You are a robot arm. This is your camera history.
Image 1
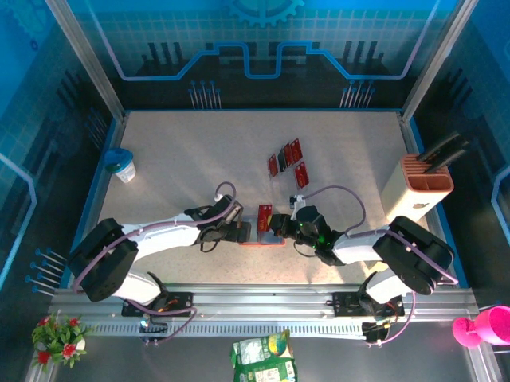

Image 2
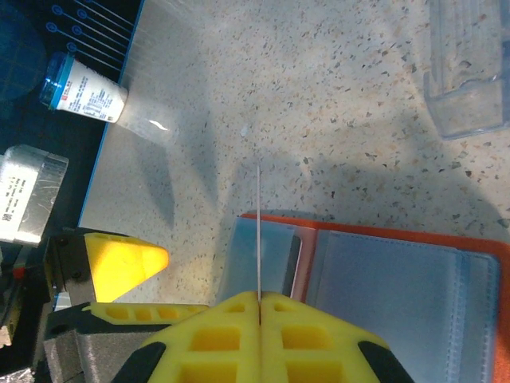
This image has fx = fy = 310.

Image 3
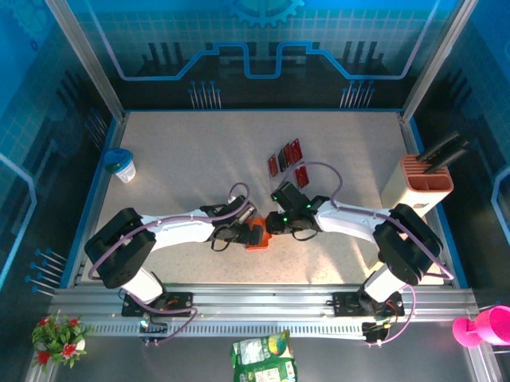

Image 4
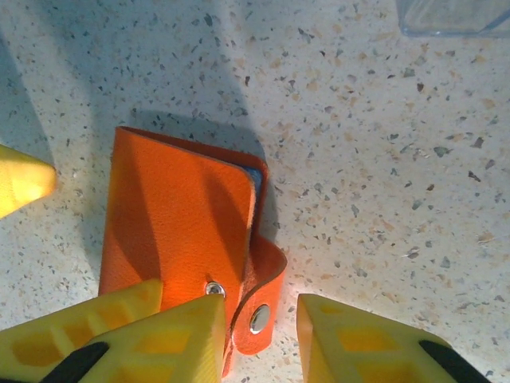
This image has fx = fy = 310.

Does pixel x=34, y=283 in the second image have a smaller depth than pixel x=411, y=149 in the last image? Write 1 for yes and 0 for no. 0
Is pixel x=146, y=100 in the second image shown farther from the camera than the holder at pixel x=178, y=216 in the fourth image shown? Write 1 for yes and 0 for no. 1
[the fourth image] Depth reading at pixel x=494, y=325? 97 mm
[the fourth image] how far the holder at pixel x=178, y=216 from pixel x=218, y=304 43 mm
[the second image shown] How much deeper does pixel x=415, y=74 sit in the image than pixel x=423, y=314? 35 mm
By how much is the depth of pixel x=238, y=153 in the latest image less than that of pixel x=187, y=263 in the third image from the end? 127 mm
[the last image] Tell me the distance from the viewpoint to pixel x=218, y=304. 84 mm
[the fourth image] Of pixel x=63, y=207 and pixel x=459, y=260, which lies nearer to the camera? pixel x=459, y=260
